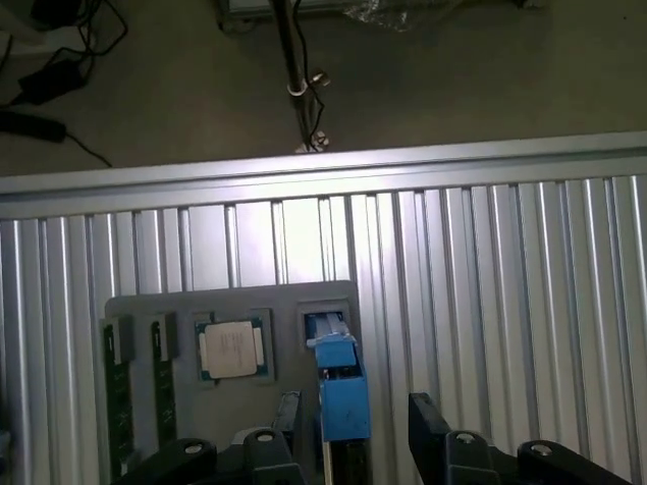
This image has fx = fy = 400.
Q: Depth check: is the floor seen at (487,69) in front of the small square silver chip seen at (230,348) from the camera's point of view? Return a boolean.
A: false
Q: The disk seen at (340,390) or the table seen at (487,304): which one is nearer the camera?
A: The nearer one is the disk.
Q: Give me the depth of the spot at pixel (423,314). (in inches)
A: The camera is 13 inches from the spot at pixel (423,314).
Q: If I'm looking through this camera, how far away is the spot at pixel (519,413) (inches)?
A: Looks like 13 inches.
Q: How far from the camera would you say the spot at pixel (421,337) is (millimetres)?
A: I'd estimate 327 millimetres.
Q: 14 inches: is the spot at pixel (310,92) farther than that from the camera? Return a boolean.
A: true
